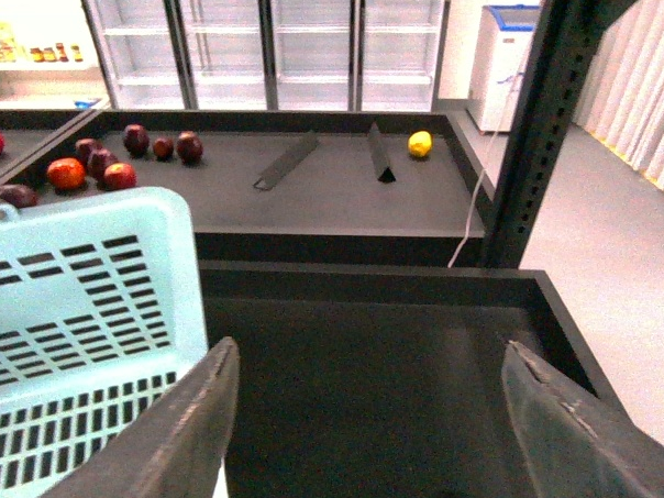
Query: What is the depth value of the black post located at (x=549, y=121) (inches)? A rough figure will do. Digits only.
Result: 24
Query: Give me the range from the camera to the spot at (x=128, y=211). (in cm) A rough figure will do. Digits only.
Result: 31
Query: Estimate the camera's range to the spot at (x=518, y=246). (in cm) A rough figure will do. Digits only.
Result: 76
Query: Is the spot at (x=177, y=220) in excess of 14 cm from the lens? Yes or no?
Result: Yes
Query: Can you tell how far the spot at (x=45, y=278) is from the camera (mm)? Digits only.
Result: 332
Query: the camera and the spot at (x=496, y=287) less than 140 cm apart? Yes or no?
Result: Yes
